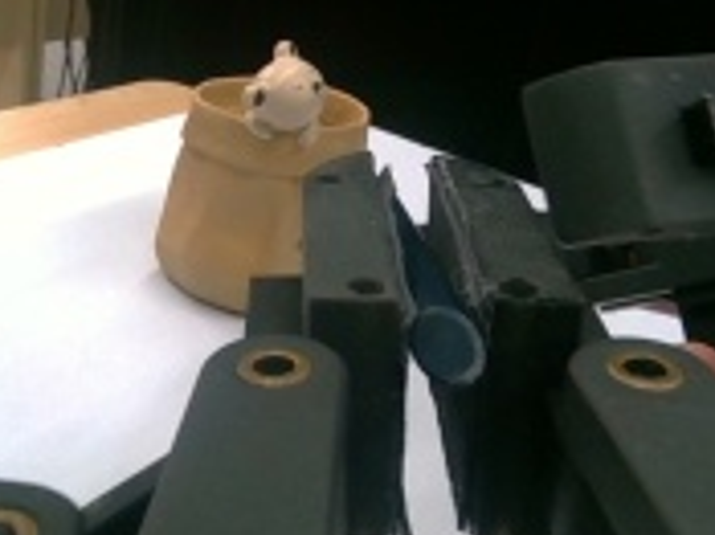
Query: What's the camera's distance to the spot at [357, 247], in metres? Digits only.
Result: 0.091
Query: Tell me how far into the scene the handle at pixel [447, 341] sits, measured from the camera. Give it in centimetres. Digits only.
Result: 8.5
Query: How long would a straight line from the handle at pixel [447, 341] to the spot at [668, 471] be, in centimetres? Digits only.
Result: 2.5
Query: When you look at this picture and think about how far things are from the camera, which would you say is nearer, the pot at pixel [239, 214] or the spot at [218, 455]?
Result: spot at [218, 455]
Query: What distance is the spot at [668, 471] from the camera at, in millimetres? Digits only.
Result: 64
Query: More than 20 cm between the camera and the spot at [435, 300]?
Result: No
